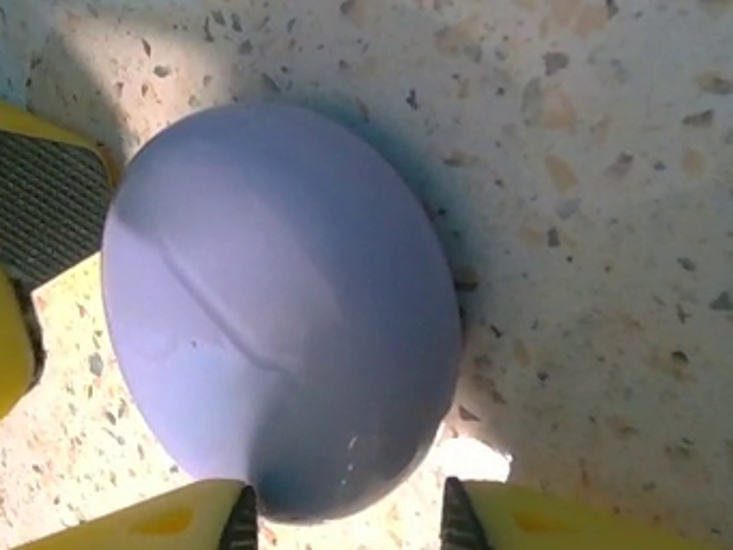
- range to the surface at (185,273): 9.2 cm
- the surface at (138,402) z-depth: 10.9 cm
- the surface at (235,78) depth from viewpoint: 10.8 cm
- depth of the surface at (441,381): 8.8 cm
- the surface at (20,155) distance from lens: 12.4 cm
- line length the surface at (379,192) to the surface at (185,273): 2.4 cm
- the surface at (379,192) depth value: 8.6 cm
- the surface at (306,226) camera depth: 8.3 cm
